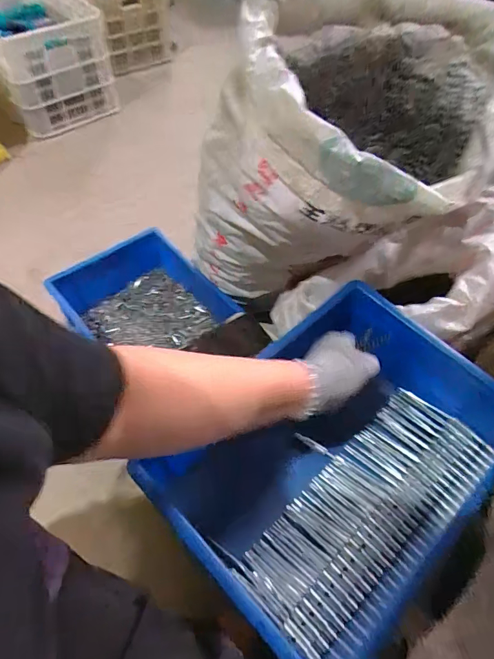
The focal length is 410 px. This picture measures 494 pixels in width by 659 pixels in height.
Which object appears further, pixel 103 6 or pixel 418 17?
pixel 103 6

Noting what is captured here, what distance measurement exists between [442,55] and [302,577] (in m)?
0.765

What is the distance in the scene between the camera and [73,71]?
1.329 m

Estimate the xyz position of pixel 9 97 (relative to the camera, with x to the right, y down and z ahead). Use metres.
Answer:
(-0.770, -0.750, 1.400)

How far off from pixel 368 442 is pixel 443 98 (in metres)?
0.545

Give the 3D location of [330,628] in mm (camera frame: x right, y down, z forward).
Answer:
(93, 331, 426)

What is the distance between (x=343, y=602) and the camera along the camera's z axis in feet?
1.446

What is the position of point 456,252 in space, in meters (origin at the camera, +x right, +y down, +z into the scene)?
(0.451, -0.164, 0.870)

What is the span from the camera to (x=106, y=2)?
4.572 ft

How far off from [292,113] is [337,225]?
153 millimetres

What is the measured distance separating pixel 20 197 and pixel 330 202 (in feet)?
4.185

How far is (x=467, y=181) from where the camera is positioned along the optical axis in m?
0.508

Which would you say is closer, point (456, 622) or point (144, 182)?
point (456, 622)

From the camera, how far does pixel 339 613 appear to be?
0.435 metres

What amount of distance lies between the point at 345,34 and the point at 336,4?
0.043 metres

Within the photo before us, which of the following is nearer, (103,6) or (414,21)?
(414,21)

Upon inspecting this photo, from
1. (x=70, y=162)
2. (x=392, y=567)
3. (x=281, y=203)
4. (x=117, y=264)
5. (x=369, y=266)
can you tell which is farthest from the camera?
(x=70, y=162)

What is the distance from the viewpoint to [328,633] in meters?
0.423

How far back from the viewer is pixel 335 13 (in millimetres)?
643

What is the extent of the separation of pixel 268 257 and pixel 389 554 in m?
0.495

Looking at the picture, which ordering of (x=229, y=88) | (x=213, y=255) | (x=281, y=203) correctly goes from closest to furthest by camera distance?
(x=281, y=203) → (x=229, y=88) → (x=213, y=255)

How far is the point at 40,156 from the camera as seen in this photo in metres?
1.351

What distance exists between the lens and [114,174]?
141.1cm
